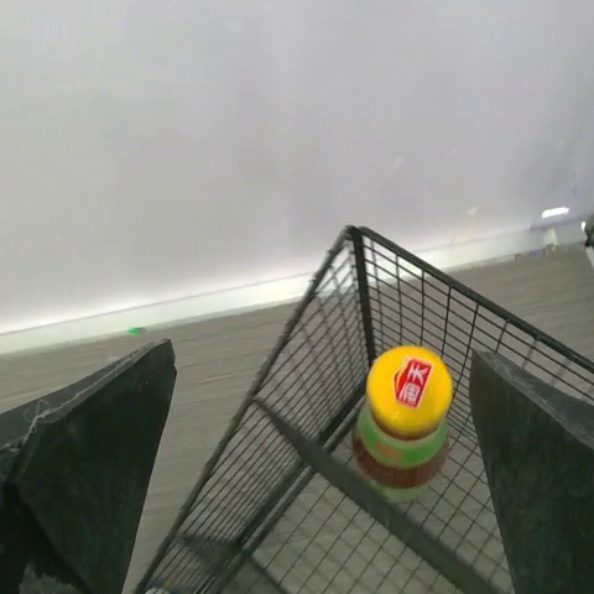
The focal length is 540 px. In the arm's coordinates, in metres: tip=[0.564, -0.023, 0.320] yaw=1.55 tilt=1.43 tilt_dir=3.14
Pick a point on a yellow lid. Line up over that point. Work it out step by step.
Yellow lid: at (405, 421)
Spot straight below the gripper: (376, 522)
Offset right in the picture ≈ 0.024 m
Offset up in the picture ≈ 0.003 m
Picture right, in the arm's axes = (cos(yaw), sin(yaw)) = (cos(1.55), sin(1.55)) = (0.021, 1.000)
Picture up, in the arm's axes = (-sin(yaw), cos(yaw)) = (-1.000, 0.021)
Move = offset right * picture right + offset up * picture up = 0.024 * (0.021, 1.000) + 0.003 * (-1.000, 0.021) = (-0.002, 0.024) m
Goal = tip + move = (0.564, -0.023) + (-0.002, 0.024) = (0.562, 0.001) m
Length of the move = sqrt((-0.002)^2 + 0.024^2) = 0.024 m
Already lined up (within 0.02 m)? 0.024 >= 0.02, so no
